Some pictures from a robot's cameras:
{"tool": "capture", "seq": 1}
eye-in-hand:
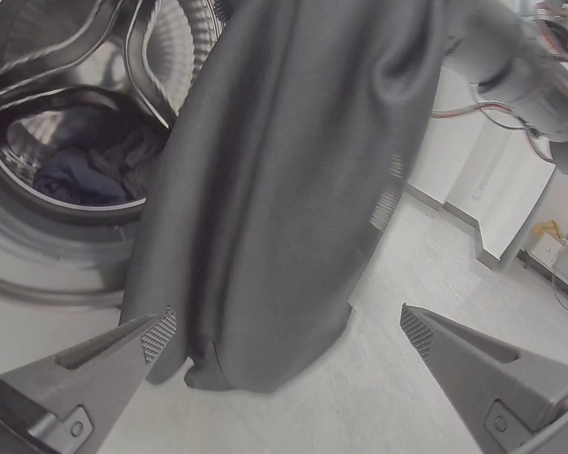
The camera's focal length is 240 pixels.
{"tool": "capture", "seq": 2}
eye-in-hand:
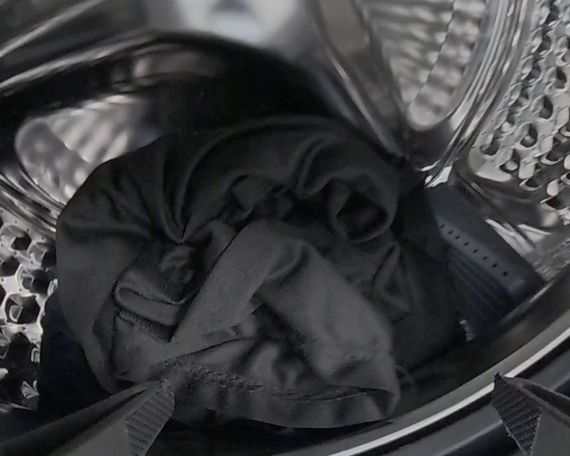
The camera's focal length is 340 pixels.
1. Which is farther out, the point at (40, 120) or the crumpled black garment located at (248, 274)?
point at (40, 120)
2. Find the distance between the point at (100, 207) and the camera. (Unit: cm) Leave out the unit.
15.9
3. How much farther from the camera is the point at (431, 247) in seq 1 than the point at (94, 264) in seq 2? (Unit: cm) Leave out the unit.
125.3
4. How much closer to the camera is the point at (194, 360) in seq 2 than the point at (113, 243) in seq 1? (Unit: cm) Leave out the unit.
9.8
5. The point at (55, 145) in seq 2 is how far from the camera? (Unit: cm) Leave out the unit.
22.9
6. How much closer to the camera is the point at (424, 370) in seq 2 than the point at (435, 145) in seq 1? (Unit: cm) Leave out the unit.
183.1
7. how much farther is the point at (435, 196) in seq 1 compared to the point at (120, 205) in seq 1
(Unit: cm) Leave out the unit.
193.2
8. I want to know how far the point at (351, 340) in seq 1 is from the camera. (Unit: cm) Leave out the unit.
64.8
